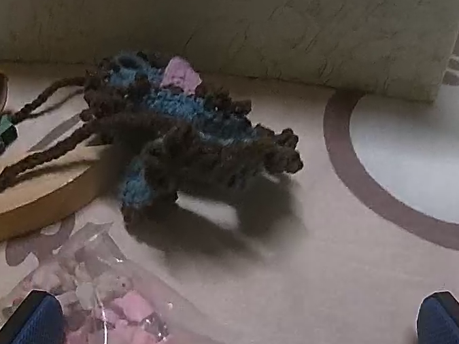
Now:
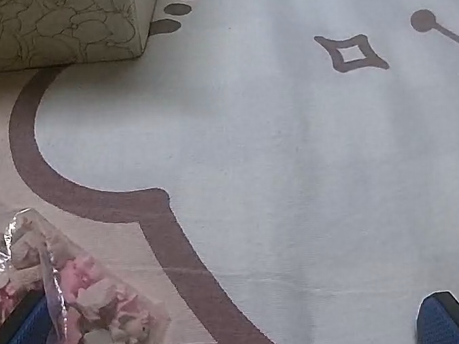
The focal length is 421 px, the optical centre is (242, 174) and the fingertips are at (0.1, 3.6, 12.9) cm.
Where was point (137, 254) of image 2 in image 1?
out of view
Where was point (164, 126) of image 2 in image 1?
out of view
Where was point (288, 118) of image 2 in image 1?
out of view
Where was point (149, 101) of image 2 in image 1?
[456, 145]
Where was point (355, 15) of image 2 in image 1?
out of view
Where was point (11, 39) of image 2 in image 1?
[320, 54]
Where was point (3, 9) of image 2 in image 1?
[328, 23]
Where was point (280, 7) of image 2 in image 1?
out of view
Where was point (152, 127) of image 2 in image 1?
out of view
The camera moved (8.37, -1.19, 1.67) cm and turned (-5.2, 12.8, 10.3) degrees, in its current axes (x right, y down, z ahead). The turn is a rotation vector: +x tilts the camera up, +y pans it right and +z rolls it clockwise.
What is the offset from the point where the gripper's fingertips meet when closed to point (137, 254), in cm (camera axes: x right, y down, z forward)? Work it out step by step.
Same point in image 1: out of view, so can't triangulate
Depth by eye: about 12.1 cm
Right of the camera = (x - centre x) * depth / focal length = (137 - 242) * 12.1 / 421 = -3.0 cm
Down from the camera = (y - centre y) * depth / focal length = (254 - 174) * 12.1 / 421 = 2.3 cm
Offset = (right, down, depth) - fingertips = (-3.0, 2.3, 12.1) - (0.1, 3.6, 12.9) = (-3.1, -1.3, -0.8) cm
Between the fingers? maybe
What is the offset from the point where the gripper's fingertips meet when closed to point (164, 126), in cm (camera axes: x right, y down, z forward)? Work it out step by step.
Same point in image 1: out of view, so can't triangulate
Depth by eye: about 14.9 cm
Right of the camera = (x - centre x) * depth / focal length = (164 - 242) * 14.9 / 421 = -2.8 cm
Down from the camera = (y - centre y) * depth / focal length = (126 - 174) * 14.9 / 421 = -1.7 cm
Offset = (right, down, depth) - fingertips = (-2.8, -1.7, 14.9) - (0.1, 3.6, 12.9) = (-2.9, -5.3, 2.0) cm
Between the fingers? no
